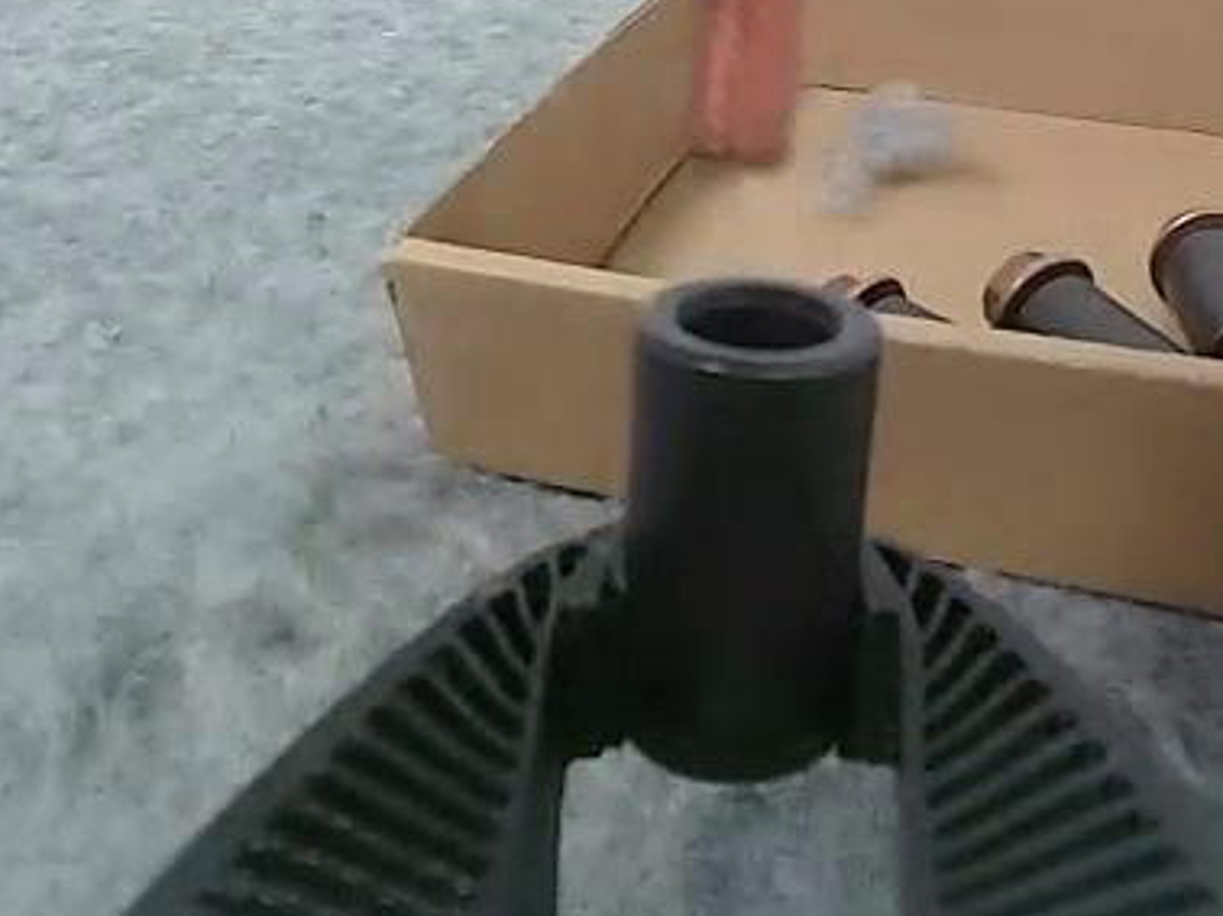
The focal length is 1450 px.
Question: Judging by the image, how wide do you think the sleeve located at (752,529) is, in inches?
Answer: Best guess: 0.7 inches.

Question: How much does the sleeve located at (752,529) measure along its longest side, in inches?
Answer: around 1.5 inches

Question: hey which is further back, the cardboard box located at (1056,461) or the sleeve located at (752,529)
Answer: The farther one is the cardboard box.

